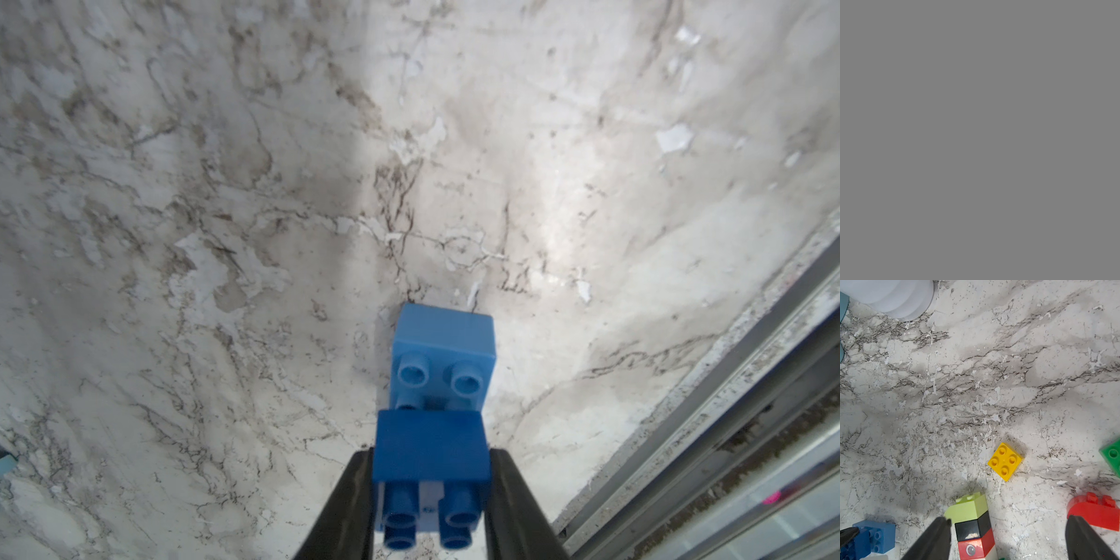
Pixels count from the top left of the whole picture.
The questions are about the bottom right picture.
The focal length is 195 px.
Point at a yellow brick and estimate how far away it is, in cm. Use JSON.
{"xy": [1005, 460], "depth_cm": 23.6}
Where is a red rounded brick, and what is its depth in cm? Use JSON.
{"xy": [1095, 512], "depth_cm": 19.2}
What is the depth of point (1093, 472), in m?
0.225
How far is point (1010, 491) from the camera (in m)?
0.249
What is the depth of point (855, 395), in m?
0.350
